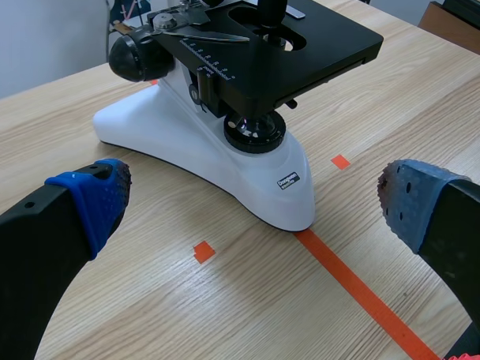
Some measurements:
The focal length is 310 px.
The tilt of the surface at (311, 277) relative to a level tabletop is 0 degrees.
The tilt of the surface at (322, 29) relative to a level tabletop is 1 degree.
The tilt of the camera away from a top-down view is 37 degrees.
